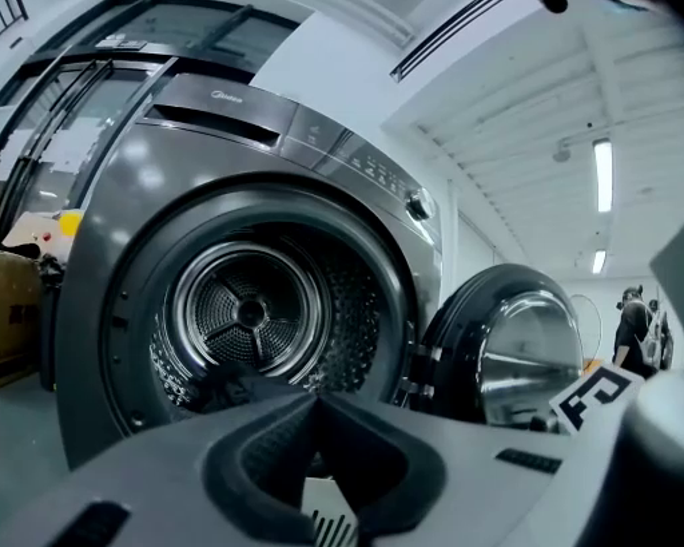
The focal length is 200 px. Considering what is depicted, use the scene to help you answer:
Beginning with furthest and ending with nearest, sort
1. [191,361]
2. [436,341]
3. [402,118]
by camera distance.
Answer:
1. [402,118]
2. [191,361]
3. [436,341]

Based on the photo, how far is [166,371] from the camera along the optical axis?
0.401 m

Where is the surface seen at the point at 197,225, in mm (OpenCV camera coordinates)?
(-162, -59, 193)

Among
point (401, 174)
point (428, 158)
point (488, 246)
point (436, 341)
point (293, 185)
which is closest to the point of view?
point (293, 185)

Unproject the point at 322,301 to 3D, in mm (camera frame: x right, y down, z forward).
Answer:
(-72, 105, 744)

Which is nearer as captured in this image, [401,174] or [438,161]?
[401,174]

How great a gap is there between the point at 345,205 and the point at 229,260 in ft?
1.641

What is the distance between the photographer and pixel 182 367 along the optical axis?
45.8 centimetres

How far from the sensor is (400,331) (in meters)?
0.353

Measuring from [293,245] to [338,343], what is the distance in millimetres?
386

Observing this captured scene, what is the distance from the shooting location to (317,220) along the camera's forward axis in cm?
27.9

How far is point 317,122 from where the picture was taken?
27.9cm

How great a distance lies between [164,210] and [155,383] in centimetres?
19.6

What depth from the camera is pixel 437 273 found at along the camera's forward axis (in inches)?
16.33

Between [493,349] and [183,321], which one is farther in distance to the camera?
[183,321]

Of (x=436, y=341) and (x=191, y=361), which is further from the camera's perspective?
(x=191, y=361)

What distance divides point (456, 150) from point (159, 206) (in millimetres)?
2862

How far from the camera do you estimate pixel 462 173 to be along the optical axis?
7.740 ft

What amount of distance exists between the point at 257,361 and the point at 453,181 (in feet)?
9.356

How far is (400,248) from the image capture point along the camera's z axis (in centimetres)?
34.3

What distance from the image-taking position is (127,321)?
14.0cm

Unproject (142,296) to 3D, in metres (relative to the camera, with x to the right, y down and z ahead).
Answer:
(-0.210, 0.019, 0.153)

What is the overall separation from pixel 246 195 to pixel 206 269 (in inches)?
18.89
